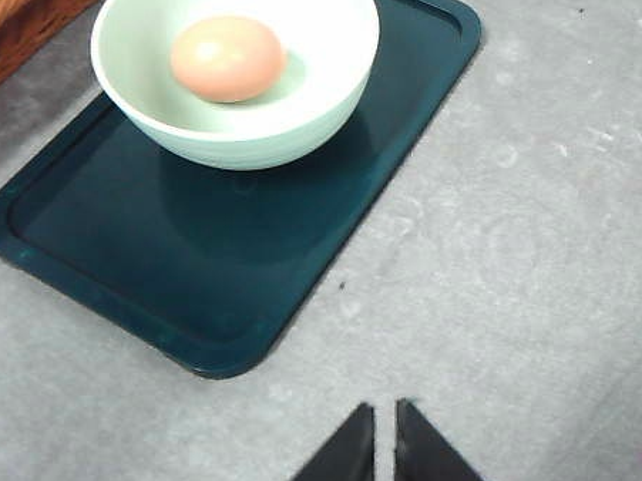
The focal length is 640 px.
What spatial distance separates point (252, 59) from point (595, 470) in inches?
9.84

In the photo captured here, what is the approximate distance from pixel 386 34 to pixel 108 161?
0.175 metres

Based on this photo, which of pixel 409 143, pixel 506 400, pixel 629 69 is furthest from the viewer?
pixel 629 69

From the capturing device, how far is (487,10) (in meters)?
0.401

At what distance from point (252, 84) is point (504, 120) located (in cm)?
14.0

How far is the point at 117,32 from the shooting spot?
1.063 feet

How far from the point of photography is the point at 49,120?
14.78 inches

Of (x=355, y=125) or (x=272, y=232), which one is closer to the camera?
(x=272, y=232)

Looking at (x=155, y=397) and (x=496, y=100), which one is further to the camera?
(x=496, y=100)

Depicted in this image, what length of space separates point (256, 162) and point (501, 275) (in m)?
0.130

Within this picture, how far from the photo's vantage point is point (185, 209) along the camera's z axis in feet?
1.108

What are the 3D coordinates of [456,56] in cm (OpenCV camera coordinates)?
(7.9, -10.7, 37.3)

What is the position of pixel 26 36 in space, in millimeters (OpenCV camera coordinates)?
(-161, -112, 379)

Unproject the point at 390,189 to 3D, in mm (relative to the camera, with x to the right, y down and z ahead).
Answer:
(37, -27, 340)

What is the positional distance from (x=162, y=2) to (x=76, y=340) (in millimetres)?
174

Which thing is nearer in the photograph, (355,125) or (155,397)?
(155,397)

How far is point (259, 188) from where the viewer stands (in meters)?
0.342

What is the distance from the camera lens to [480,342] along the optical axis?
0.294 meters

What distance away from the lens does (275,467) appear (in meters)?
0.273

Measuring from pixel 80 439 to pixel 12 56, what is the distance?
0.217 m

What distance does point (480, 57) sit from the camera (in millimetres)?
382

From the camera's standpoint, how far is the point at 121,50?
0.325 m

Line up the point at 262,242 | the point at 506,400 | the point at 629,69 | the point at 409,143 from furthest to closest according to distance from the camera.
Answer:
the point at 629,69, the point at 409,143, the point at 262,242, the point at 506,400
